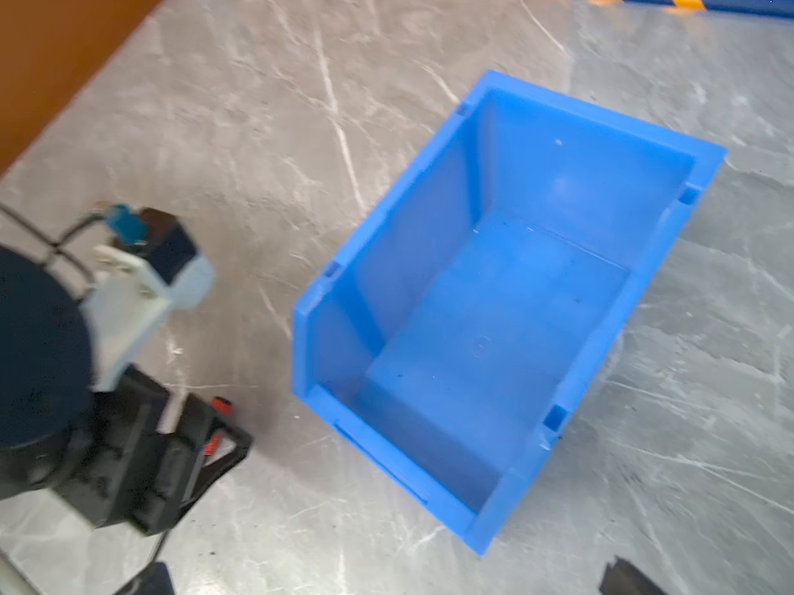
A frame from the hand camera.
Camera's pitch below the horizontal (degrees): 58°
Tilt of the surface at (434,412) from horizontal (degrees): 0°
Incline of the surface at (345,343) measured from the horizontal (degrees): 89°
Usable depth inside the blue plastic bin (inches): 4.2 inches
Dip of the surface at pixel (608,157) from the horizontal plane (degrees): 86°
